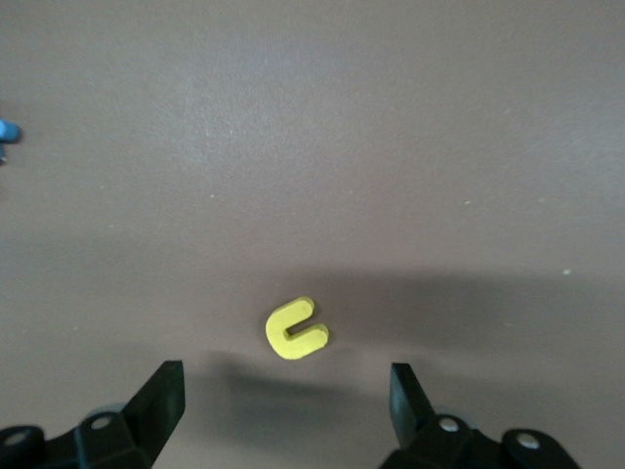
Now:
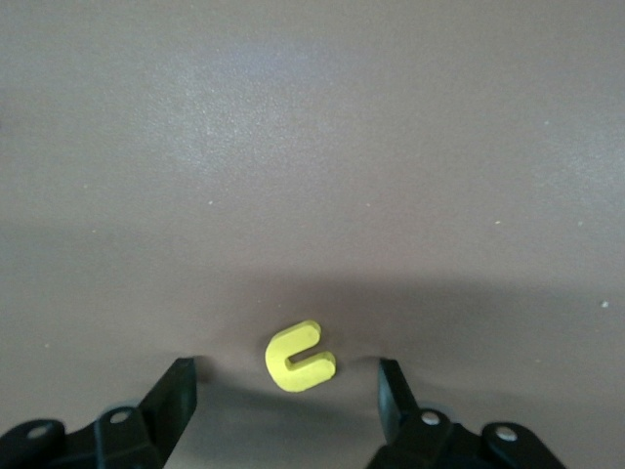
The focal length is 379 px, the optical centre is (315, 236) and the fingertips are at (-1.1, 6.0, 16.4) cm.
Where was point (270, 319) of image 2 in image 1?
[269, 297]
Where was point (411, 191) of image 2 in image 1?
[389, 178]
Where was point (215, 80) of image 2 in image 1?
[211, 87]
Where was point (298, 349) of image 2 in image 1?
[294, 321]
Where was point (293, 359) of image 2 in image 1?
[291, 331]
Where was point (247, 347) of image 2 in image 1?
[249, 322]
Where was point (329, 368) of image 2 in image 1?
[322, 337]
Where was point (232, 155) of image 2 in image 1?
[229, 153]
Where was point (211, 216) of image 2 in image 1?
[213, 208]
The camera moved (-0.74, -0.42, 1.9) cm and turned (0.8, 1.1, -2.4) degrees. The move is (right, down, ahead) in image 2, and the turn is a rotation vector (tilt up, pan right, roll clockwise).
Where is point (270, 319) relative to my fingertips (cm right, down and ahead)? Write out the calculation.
In image 1: (269, 297)
Lens distortion: small
Without the rotation = (269, 297) rotated by (-0.8, -1.1, 2.4) degrees = (259, 300)
Parallax in y = 300 - 319 = -19 px
Pixels from centre = 300 - 236 = 64 px
Depth = (focal length * move down - pixels from centre * move ahead) / parallax = (379 * (-0.42) - 64 * 1.9) / (-19) = (-159.18 - 121.6) / (-19) = -280.78 / (-19) = 14.8 cm
Right of the camera = (x - centre x) * depth / focal length = (270 - 315) * 14.8 / 379 = -1.8 cm
Down from the camera = (y - centre y) * depth / focal length = (319 - 236) * 14.8 / 379 = 3.2 cm
Offset = (right, down, depth) - fingertips = (-1.8, 3.2, 14.8) - (-1.1, 6.0, 16.4) = (-0.7, -2.8, -1.6) cm
If I closed now, would that point be between the fingertips? no
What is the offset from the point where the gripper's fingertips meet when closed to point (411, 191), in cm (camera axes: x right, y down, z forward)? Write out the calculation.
In image 1: (389, 178)
Lens distortion: small
Without the rotation = (389, 178) rotated by (-0.8, -1.1, 2.4) degrees = (384, 187)
Parallax in x = 384 - 411 = -27 px
Pixels from centre = 384 - 315 = 69 px
Depth = (focal length * move right - pixels from centre * move ahead) / parallax = (379 * (-0.74) - 69 * 1.9) / (-27) = (-280.46 - 131.1) / (-27) = -411.56 / (-27) = 15.2 cm
Right of the camera = (x - centre x) * depth / focal length = (411 - 315) * 15.2 / 379 = 3.9 cm
Down from the camera = (y - centre y) * depth / focal length = (191 - 236) * 15.2 / 379 = -1.8 cm
Offset = (right, down, depth) - fingertips = (3.9, -1.8, 15.2) - (-1.1, 6.0, 16.4) = (5.0, -7.8, -1.2) cm
If I closed now, would that point be between the fingertips? no
